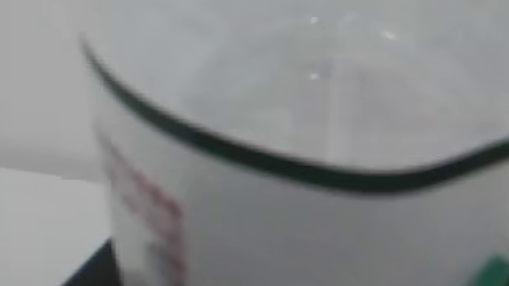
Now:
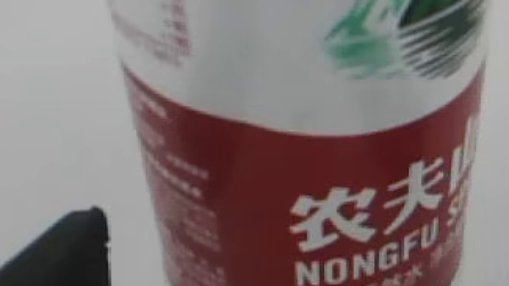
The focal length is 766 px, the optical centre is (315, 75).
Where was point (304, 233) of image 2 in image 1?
out of view
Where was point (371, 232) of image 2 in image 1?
out of view
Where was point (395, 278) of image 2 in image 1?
out of view
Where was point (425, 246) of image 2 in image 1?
out of view
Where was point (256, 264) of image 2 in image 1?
out of view
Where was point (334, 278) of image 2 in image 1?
out of view
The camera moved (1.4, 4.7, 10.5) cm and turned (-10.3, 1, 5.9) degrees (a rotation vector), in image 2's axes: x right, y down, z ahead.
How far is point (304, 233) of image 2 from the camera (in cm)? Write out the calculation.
Match in image 1: out of view, so can't triangulate
Estimated depth ≈ 11.7 cm
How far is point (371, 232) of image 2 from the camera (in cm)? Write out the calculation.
Match in image 1: out of view, so can't triangulate
Estimated depth ≈ 12.0 cm
